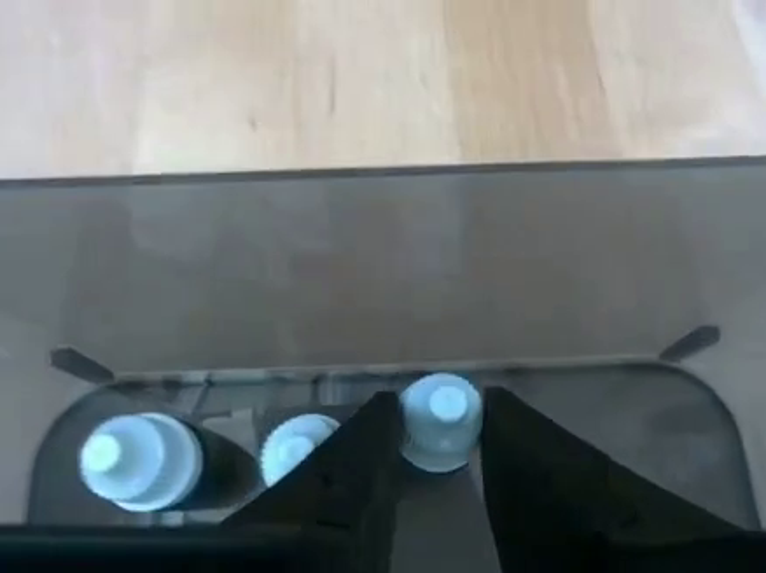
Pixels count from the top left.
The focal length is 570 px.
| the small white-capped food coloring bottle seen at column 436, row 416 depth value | 0.098 m |
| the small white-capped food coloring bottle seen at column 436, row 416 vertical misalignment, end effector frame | Up by 0.006 m |
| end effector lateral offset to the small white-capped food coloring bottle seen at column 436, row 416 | Left by 0.002 m |
